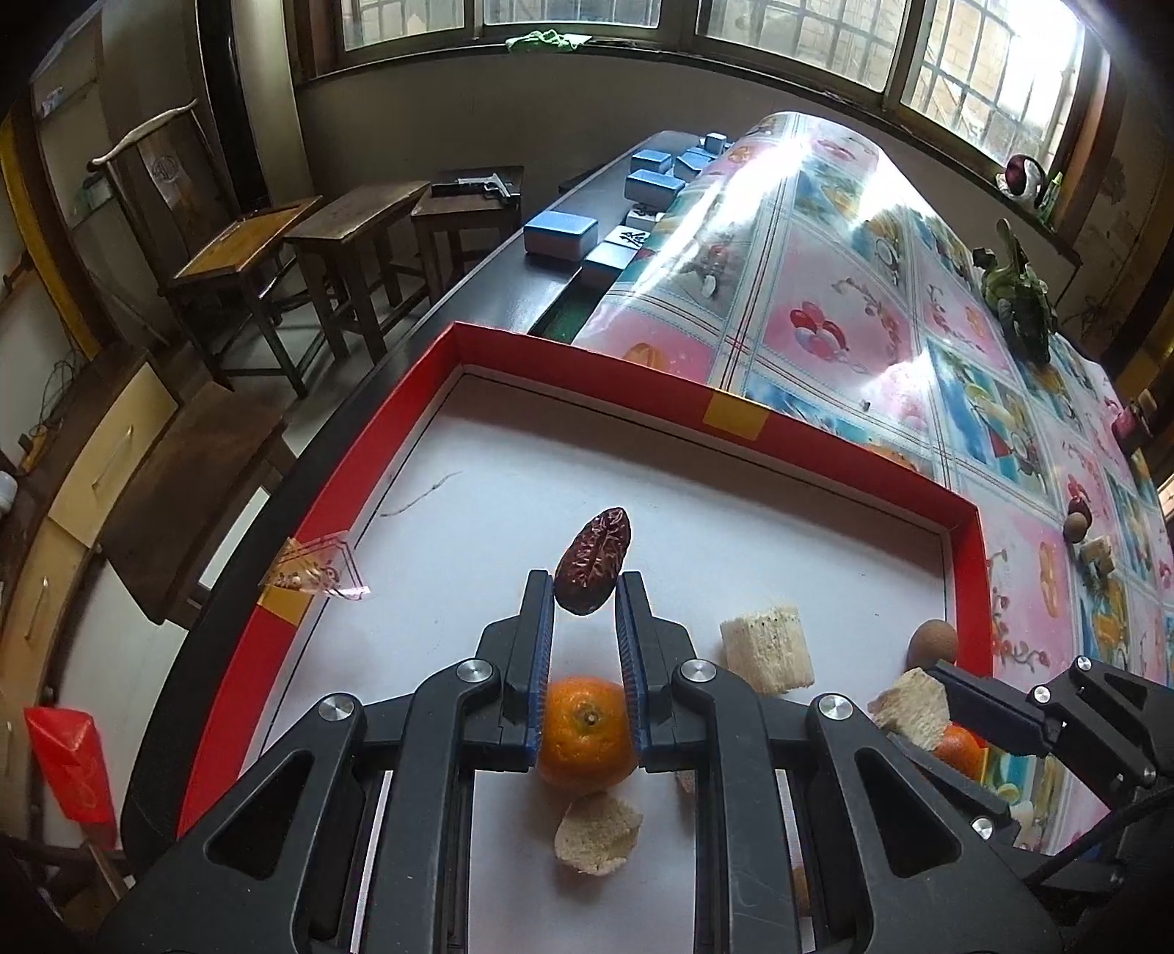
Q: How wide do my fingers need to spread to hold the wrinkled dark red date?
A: In reality, the wrinkled dark red date is 0.6 inches wide.
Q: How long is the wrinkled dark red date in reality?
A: The physical length of the wrinkled dark red date comes to roughly 1.3 inches.
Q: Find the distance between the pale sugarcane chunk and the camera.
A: Relative to the camera, the pale sugarcane chunk sits at a depth of 3.8 inches.
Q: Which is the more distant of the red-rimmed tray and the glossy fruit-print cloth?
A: Comparing the red-rimmed tray with the glossy fruit-print cloth, the object at greater depth is the glossy fruit-print cloth.
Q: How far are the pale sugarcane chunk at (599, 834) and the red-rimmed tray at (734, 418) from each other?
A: The straight-line distance between the pale sugarcane chunk and the red-rimmed tray is 6.1 inches.
